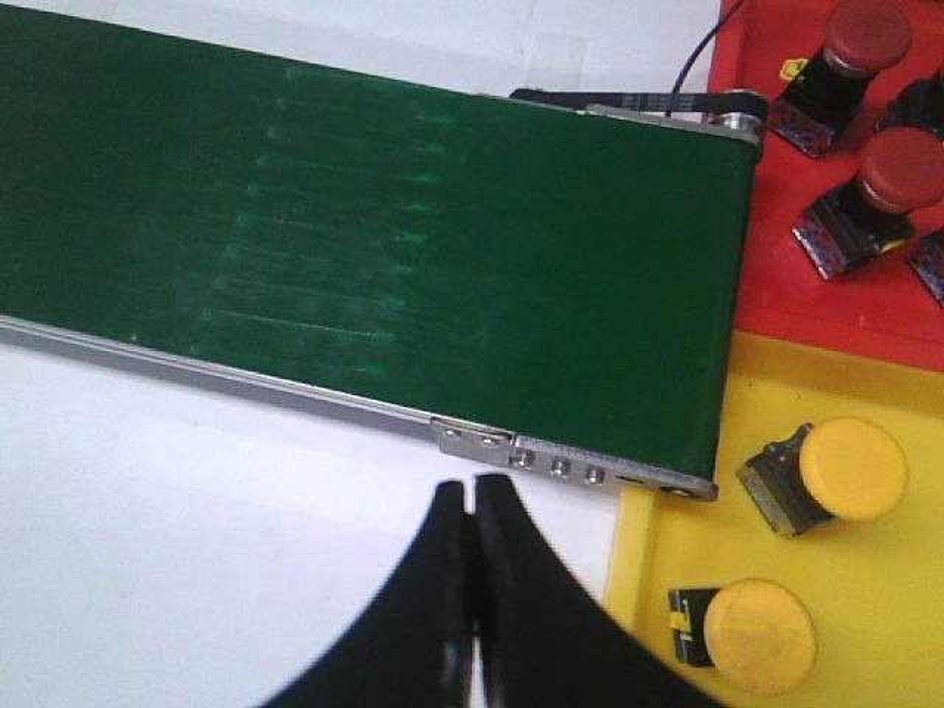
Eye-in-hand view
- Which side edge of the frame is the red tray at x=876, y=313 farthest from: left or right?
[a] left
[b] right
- a
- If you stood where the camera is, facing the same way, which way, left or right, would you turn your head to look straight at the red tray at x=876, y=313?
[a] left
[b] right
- b
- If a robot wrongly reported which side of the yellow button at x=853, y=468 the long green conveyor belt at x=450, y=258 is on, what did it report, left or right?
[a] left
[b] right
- b
